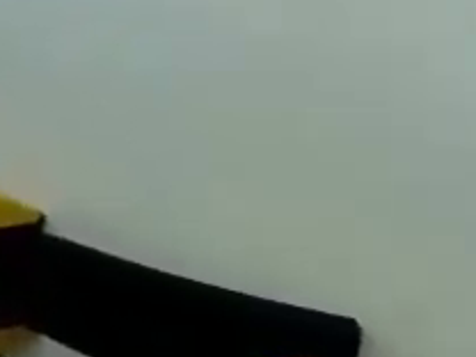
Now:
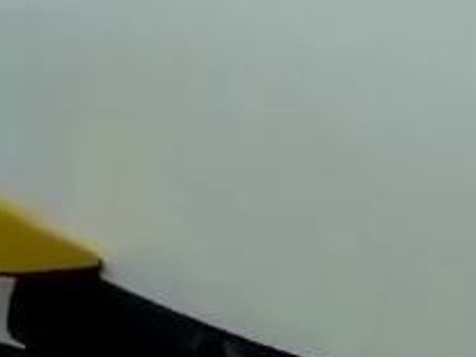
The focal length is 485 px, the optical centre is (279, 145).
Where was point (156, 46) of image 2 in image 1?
[82, 9]
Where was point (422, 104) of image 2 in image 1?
[327, 39]
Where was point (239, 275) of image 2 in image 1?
[167, 217]
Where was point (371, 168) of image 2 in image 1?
[281, 104]
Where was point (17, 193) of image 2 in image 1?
out of view
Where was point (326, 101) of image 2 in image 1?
[236, 45]
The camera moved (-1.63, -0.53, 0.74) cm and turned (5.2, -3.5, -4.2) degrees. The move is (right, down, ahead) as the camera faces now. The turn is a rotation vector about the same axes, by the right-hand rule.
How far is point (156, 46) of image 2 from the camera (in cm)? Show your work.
Match in image 1: (82, 9)
Lens distortion: too large to triangulate
Estimated depth ≈ 16.9 cm
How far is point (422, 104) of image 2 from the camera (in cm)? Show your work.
Match in image 1: (327, 39)
Lens distortion: too large to triangulate
Estimated depth ≈ 13.4 cm
